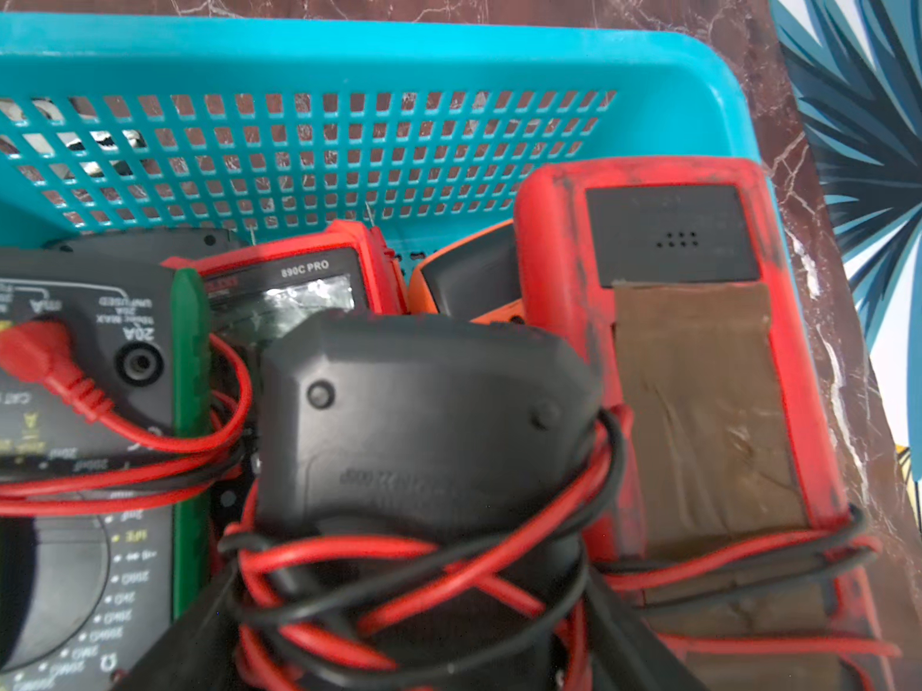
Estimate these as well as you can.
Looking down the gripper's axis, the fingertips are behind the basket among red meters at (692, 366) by 1.8 inches.
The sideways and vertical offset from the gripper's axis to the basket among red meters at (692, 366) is 3.4 inches to the right and 1.1 inches up.
